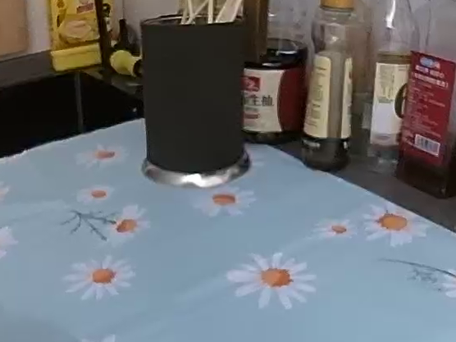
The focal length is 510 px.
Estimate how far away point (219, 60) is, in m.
0.465
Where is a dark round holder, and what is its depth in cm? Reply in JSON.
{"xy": [193, 65], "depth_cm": 45.9}
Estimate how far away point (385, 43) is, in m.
0.480
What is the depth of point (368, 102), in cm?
51.5
